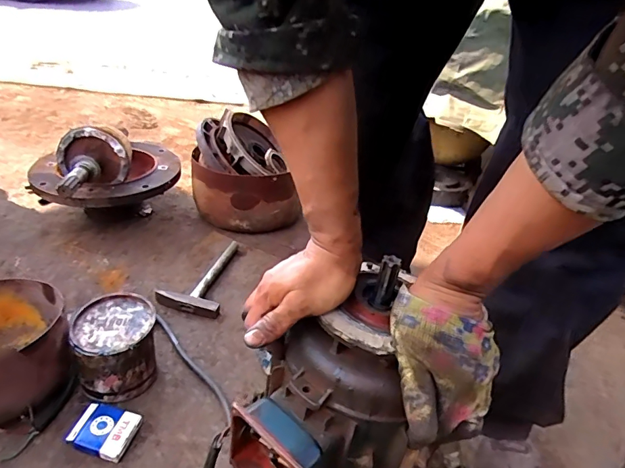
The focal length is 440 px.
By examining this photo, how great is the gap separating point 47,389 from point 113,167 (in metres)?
0.591

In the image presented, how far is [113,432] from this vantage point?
1.906 ft

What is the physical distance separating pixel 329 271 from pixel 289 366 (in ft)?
0.361

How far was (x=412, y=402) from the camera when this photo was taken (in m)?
0.352

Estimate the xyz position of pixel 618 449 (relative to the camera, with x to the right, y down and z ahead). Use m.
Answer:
(0.467, 0.331, 0.689)

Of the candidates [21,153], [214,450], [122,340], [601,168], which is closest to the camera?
[601,168]

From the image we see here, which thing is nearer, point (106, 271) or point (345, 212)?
point (345, 212)

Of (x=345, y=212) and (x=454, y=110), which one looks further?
(x=454, y=110)

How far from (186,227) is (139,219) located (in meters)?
0.141

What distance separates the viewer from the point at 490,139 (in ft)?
4.011

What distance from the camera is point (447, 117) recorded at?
1.249m

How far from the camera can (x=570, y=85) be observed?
0.283m

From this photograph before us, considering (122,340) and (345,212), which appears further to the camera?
(122,340)

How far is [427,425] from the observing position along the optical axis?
346 mm

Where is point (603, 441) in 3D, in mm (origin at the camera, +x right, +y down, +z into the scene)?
(454, 325, 703)

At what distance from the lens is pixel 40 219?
1.070 m

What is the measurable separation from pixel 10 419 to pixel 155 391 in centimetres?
19.3

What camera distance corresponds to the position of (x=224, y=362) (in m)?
0.746

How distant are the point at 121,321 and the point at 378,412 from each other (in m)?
0.451

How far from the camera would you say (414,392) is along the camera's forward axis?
0.354 m

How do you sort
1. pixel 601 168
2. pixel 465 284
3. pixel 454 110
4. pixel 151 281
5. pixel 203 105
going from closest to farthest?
pixel 601 168
pixel 465 284
pixel 151 281
pixel 454 110
pixel 203 105

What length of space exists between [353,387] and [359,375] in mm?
12

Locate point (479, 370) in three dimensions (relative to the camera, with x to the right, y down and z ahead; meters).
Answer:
(0.136, 0.112, 0.364)
